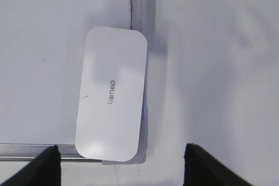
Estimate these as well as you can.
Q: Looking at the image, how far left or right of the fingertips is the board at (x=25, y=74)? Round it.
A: Left 0.10 metres
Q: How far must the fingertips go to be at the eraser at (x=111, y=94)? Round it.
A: 0.12 metres
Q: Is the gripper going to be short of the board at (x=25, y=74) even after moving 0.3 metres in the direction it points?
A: No
